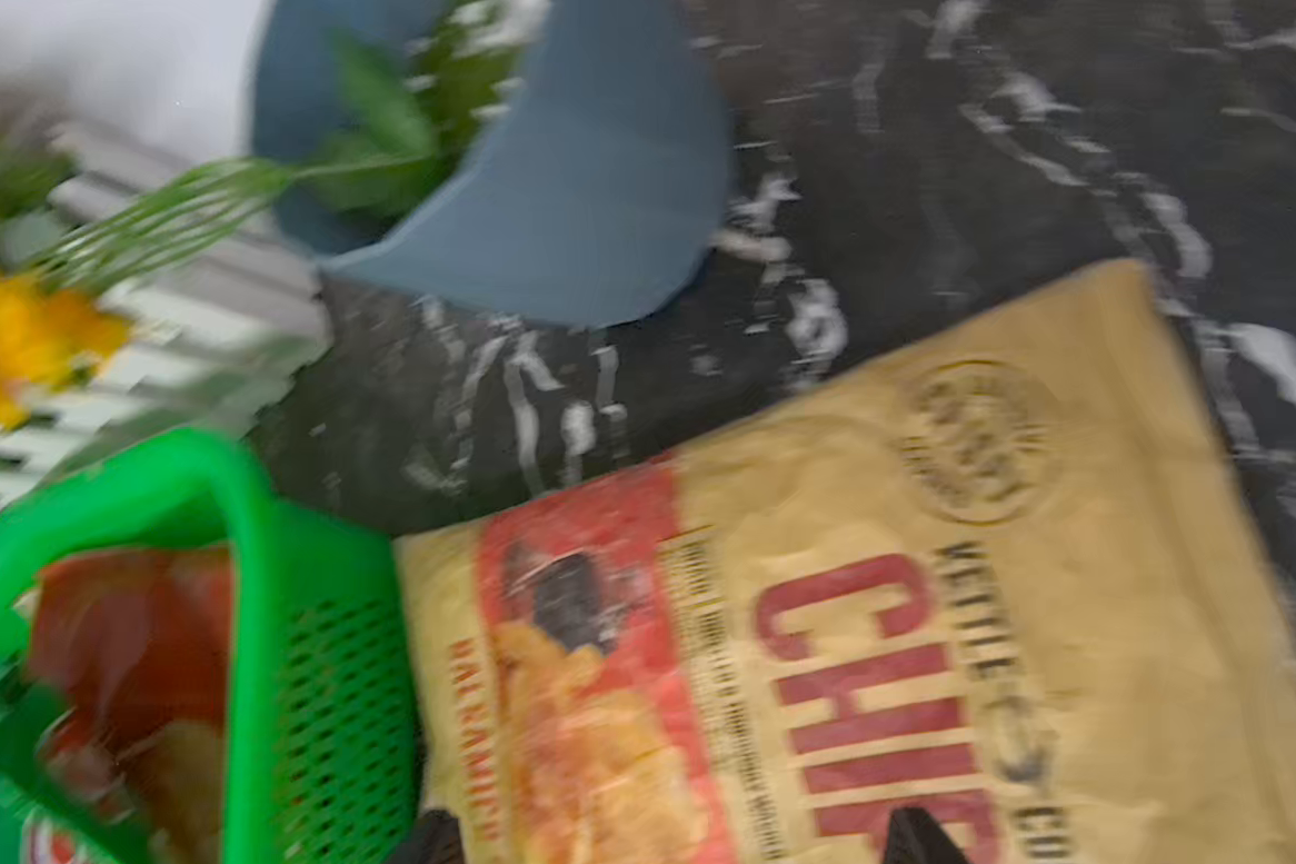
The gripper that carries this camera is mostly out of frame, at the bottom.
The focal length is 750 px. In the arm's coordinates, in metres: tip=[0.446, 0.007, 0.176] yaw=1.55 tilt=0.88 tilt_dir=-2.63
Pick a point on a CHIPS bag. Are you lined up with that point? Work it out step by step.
CHIPS bag: pixel (968, 665)
Going straight down, the gripper lands at: (944, 727)
Error right in the image ≈ 0.009 m
Error up in the image ≈ 0.016 m
Image right, in the arm's axes = (cos(yaw), sin(yaw)) = (cos(1.55), sin(1.55)) = (0.021, 1.000)
Image up, in the arm's axes = (-sin(yaw), cos(yaw)) = (-1.000, 0.021)
Move = error right × image right + error up × image up = 0.009 × (0.021, 1.000) + 0.016 × (-1.000, 0.021) = (-0.016, 0.009) m
Target = tip + move = (0.446, 0.007) + (-0.016, 0.009) = (0.430, 0.016) m
Length of the move = √((-0.016)² + 0.009²) = 0.018 m
Lined up (within 0.02 m)? 0.018 < 0.02, so yes
